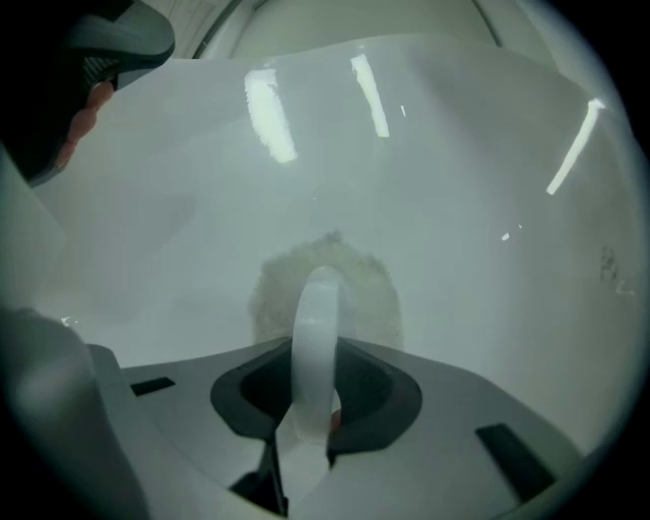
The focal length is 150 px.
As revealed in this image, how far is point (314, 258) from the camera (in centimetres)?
13.6

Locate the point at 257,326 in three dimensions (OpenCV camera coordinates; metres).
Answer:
(-0.066, 0.062, 0.134)

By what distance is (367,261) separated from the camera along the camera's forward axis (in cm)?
13.6

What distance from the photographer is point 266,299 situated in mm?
135

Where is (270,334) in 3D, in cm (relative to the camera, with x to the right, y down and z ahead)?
(-5.1, 6.7, 13.0)

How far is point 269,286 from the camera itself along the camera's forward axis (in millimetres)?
135

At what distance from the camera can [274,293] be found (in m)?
0.134

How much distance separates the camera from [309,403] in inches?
3.33

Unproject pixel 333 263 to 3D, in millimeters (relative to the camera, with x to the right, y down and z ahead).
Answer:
(7, 2, 135)

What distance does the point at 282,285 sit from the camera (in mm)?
134

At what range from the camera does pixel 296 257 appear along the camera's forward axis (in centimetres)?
13.7

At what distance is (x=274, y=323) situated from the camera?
0.131m
